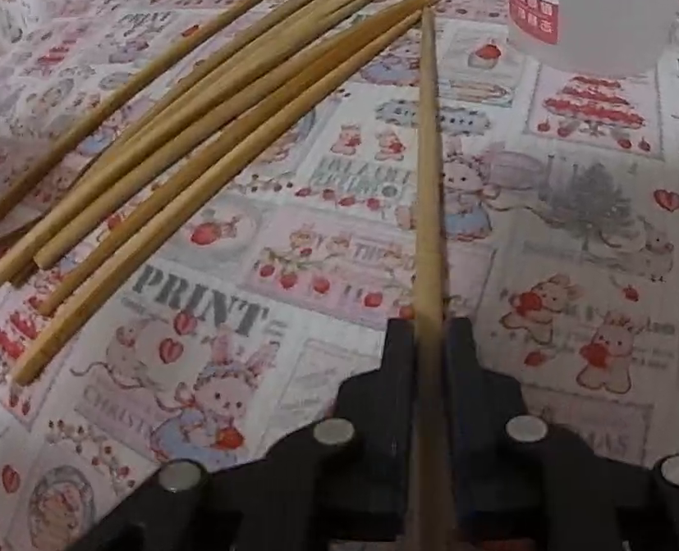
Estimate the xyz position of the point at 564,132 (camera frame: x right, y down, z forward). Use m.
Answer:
(0.081, -0.051, 0.164)

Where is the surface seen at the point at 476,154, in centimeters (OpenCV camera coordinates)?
(4.8, -4.2, 16.7)

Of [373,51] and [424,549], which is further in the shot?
[373,51]

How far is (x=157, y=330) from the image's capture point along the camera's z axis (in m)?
0.155

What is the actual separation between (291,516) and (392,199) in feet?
0.388

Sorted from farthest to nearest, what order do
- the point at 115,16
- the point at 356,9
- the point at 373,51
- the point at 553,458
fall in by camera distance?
the point at 115,16 > the point at 356,9 > the point at 373,51 > the point at 553,458

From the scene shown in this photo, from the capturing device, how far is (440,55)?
20.3 cm

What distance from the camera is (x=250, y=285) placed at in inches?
6.17

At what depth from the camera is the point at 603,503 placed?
58mm

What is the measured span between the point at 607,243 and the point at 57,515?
191 millimetres

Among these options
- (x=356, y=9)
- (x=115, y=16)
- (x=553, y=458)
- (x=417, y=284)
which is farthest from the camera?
(x=115, y=16)

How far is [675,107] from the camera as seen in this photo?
6.27 inches

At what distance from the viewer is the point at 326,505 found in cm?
7.1

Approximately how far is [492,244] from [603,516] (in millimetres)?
101

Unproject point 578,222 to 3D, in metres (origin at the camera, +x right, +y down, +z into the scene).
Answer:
(0.074, -0.015, 0.143)

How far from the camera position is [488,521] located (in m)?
0.068

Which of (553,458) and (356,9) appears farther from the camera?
(356,9)

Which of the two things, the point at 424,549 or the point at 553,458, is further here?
the point at 424,549

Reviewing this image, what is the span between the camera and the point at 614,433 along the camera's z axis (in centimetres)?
10.8

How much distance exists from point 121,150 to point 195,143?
35 millimetres

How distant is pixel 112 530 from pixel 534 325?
0.369 feet

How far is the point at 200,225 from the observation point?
0.175 m

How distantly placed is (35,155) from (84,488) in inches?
7.09
